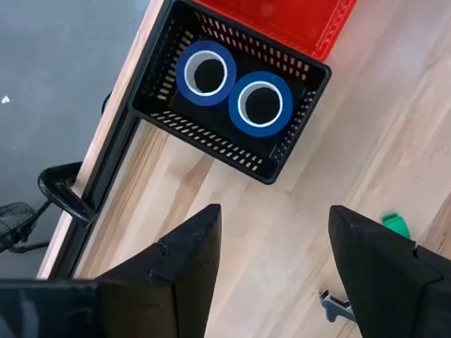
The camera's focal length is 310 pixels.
Which way is the blue tape roll at (205, 50) from the gripper, left or right? Answer: left
fingertips—the black basket at (256, 155) distance (millimeters)? Just the number. Answer: 208
Teleop question: on the wrist feed, do I drive up or down to aim at the blue tape roll at (205, 50)? Answer: up
Measured only along the gripper's pointing direction, how far away from the fingertips is the blue tape roll at (205, 50) (millimeters)? Just the number. Answer: 217
